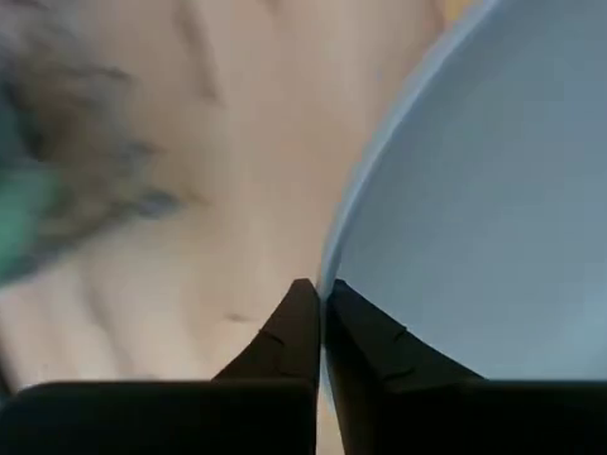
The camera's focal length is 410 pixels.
Q1. In the actual world, the pale blue plate located at (534, 190) is how far from the spot at (565, 149), in cm?
A1. 1.4 cm

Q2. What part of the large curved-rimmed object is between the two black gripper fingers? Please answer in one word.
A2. Rim

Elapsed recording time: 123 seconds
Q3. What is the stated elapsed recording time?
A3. 123 seconds

Q4. Between the spot at (606, 168) and the spot at (267, 255), which is nearer the lens?
A4. the spot at (606, 168)

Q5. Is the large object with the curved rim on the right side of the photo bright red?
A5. No, the large object with the curved rim is a pale bluish grey.

Q6. Say how much deeper the spot at (546, 354) sits than the spot at (565, 149). (Unit: cm)
A6. 3.1 cm

Q7. I want to know how far the pale blue plate located at (534, 190) is from the camera. (Unit: cm)
A7. 12.7 cm

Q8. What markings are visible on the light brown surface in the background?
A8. The light brown surface has blurred, darker streaks and spots resembling wood grain.

